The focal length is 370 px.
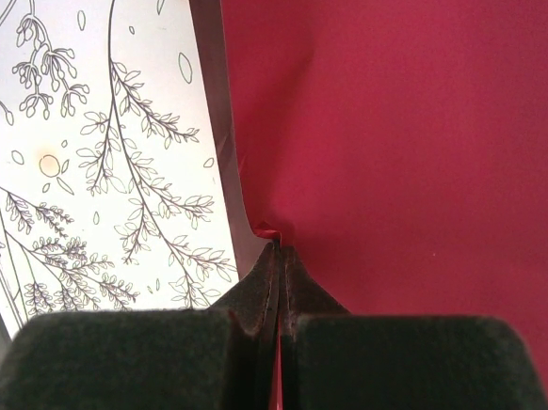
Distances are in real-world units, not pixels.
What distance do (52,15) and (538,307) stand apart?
0.723 feet

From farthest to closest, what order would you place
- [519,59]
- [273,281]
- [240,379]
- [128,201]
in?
[128,201] > [519,59] > [273,281] > [240,379]

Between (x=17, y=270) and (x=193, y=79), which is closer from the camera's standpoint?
(x=193, y=79)

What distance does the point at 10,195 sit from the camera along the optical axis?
0.518ft

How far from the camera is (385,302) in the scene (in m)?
0.149

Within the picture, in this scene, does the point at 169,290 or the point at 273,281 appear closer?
the point at 273,281

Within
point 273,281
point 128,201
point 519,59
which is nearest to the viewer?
point 273,281

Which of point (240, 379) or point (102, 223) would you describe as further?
point (102, 223)

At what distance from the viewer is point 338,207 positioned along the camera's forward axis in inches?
5.65

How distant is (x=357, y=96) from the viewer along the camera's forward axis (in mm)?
134

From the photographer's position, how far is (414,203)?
0.140 metres

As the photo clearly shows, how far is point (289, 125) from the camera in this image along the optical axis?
0.456 feet

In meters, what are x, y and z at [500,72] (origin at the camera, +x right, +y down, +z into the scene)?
(0.080, -0.047, 0.128)

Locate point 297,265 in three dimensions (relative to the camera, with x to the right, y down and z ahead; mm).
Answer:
(7, 19, 116)

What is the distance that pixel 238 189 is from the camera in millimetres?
148

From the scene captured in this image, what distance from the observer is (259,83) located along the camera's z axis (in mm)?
137

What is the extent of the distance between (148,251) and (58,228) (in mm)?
40

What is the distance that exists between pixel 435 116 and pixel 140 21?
11.5 centimetres

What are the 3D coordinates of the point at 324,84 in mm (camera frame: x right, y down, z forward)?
(18, -44, 135)

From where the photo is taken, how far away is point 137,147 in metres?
0.149

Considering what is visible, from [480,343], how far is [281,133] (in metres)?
0.116

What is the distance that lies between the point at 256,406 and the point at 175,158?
108 mm

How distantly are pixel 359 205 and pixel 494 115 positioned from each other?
0.058 metres
